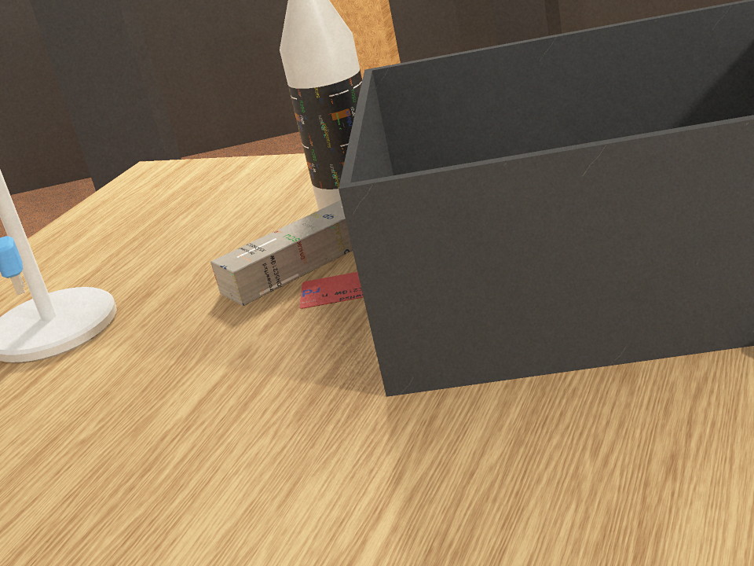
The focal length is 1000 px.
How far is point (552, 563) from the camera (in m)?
0.563
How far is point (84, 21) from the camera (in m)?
2.994
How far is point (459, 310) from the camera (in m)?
0.711
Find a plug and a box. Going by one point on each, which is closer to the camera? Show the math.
Plug: at (11, 263), depth ≈ 76.9 cm
Box: at (283, 255), depth ≈ 94.5 cm
Compare the depths: 76.9 < 94.5
Closer: plug
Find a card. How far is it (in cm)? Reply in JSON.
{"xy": [331, 290], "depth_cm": 92.4}
